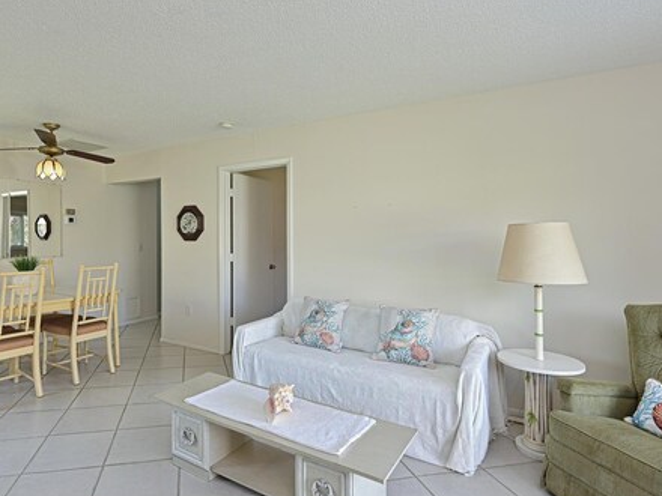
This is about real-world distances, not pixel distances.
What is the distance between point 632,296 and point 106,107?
3.91m

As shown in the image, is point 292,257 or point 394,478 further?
point 292,257

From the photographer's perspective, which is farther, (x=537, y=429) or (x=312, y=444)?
(x=537, y=429)

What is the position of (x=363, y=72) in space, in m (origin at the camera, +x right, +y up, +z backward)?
(0.19, 1.14, -2.59)

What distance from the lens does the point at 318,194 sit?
364 cm

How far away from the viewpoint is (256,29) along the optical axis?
6.37 ft

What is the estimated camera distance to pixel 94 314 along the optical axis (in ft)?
15.6

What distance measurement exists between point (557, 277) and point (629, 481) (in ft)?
3.13

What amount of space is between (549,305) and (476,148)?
3.91ft

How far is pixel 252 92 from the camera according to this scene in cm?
283

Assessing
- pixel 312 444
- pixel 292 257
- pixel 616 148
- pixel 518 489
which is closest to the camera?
pixel 312 444

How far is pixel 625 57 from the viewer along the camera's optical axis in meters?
2.56

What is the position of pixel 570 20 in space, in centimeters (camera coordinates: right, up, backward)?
(114, 111, -208)

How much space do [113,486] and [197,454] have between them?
425mm

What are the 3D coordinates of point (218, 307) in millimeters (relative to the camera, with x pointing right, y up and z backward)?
(-1227, -634, -4205)

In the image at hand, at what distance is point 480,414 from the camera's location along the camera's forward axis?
7.61 ft

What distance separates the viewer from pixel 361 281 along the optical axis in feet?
11.4

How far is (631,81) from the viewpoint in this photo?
271 centimetres

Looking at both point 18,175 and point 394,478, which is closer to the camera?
point 394,478

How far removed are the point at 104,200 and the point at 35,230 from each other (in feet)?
3.19

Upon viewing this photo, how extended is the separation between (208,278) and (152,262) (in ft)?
6.52

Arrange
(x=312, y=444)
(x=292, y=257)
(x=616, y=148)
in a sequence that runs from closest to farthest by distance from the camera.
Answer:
(x=312, y=444) < (x=616, y=148) < (x=292, y=257)

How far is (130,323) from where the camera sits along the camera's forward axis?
17.3 ft
